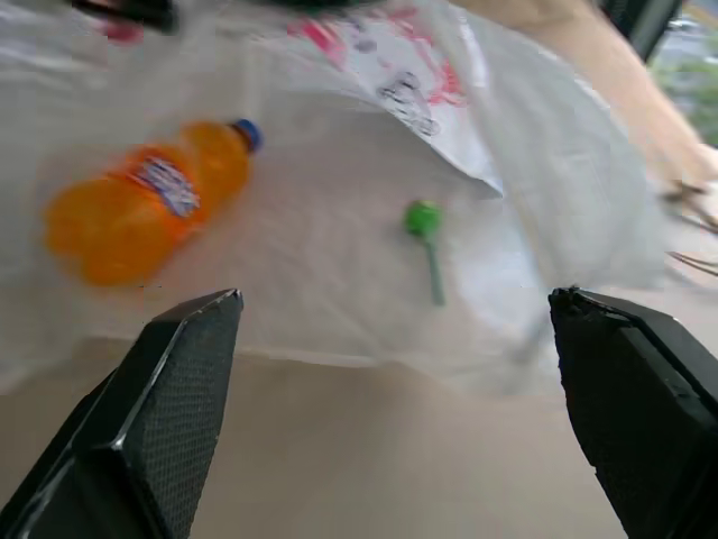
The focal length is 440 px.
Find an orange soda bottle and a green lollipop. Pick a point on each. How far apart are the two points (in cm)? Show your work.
Orange soda bottle: at (147, 207), depth ≈ 22.7 cm
Green lollipop: at (422, 221), depth ≈ 27.4 cm
Difference across the image ≈ 14.9 cm
Depth difference = 27.4 - 22.7 = 4.7 cm
Straight-line distance = √(difference across the image² + depth difference²) = √(14.9² + 4.7²) = 15.6 cm
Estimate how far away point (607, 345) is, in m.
0.076
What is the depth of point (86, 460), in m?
0.054
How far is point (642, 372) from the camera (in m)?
0.067
